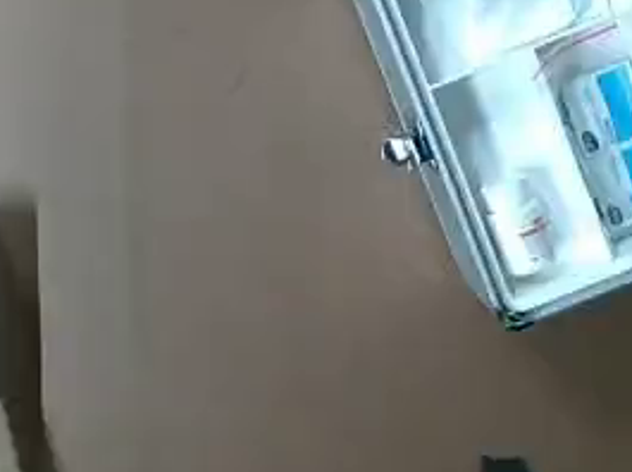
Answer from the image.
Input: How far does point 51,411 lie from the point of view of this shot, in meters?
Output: 0.689
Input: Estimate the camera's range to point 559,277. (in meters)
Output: 0.580
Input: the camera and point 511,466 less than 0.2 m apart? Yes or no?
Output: yes
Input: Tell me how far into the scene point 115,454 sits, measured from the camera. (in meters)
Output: 0.696
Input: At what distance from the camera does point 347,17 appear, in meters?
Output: 0.652
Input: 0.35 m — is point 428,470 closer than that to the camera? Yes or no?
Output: no
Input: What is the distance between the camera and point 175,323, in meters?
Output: 0.682
